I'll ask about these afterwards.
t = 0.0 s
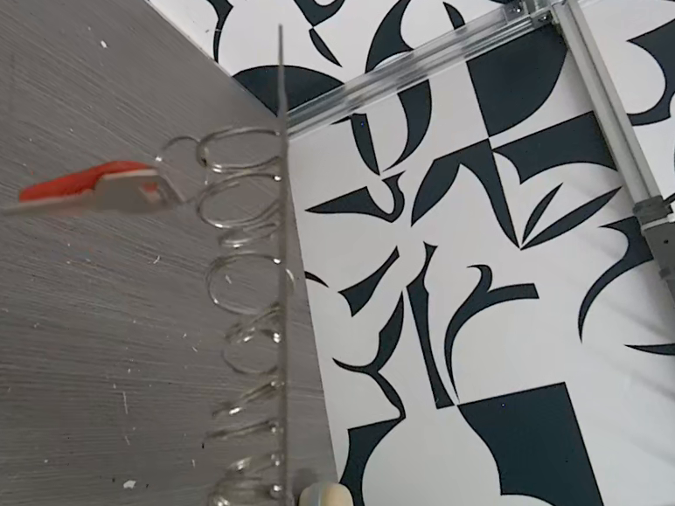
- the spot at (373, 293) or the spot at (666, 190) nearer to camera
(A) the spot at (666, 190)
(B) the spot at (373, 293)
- A
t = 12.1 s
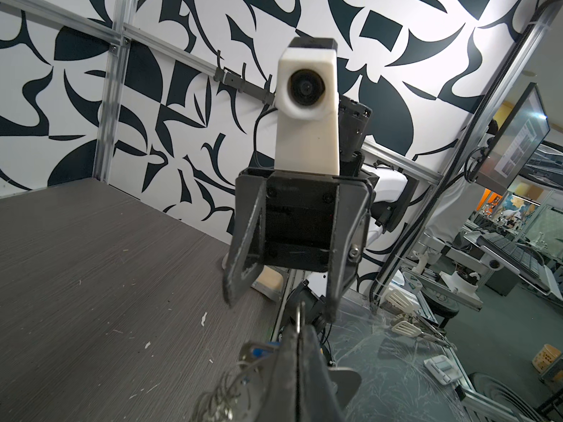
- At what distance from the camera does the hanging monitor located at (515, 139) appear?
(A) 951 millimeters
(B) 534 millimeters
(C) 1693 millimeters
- B
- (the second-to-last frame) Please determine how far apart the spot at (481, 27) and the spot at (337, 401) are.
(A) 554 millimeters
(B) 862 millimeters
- A
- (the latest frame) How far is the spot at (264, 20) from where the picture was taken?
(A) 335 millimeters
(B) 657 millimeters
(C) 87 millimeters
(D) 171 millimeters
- B
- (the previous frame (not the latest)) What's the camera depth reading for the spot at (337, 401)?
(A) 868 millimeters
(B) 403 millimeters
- A
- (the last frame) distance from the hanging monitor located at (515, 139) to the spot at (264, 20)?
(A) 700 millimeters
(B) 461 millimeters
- A
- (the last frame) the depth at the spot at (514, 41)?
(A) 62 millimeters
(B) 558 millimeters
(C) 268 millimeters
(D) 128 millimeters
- B
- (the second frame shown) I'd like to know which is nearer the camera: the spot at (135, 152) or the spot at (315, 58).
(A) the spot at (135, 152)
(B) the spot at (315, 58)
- B
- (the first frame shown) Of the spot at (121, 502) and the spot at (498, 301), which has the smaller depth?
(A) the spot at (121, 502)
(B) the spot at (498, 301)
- A
